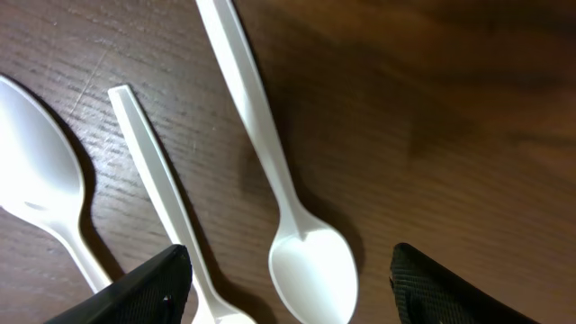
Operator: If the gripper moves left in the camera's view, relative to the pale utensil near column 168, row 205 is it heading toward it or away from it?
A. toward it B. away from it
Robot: A
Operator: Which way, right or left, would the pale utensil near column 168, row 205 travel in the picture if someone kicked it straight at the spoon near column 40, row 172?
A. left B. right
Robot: A
